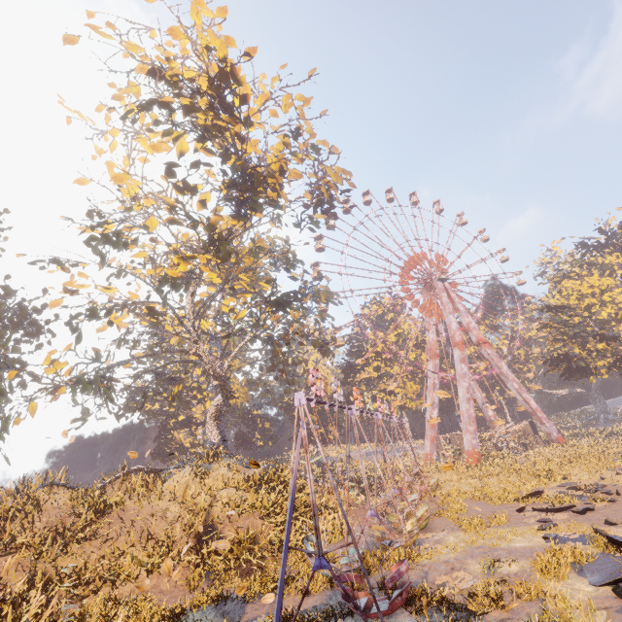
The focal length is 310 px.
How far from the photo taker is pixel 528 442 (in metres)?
42.2

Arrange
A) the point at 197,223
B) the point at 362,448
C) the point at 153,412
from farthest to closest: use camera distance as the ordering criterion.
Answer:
the point at 362,448 → the point at 153,412 → the point at 197,223

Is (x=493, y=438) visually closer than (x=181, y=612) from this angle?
No

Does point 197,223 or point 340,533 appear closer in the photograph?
point 340,533

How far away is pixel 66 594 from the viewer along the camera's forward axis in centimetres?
1272

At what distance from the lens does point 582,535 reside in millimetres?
11766

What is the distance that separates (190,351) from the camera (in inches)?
883

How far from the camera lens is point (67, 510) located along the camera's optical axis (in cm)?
1577

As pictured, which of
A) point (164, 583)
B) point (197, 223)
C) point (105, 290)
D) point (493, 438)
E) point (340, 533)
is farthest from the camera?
point (493, 438)

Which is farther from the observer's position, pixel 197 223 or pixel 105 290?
pixel 197 223

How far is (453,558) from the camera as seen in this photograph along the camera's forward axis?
1184 centimetres

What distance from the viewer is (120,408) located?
52.0 meters

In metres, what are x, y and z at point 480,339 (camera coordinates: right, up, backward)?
(25.19, -4.26, -46.19)

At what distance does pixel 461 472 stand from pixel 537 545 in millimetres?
21420

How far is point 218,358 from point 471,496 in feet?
81.6

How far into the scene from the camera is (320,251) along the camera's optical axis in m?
50.0

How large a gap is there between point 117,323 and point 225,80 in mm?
15833

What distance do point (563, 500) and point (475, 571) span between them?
9.95 metres

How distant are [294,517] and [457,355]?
1363 inches

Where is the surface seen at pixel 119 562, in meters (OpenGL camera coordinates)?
(-8.84, -11.57, -14.33)

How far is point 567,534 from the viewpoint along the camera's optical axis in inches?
477

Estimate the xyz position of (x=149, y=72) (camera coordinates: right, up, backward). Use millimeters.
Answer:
(-7634, 11256, -14672)

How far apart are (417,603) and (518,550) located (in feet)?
16.6
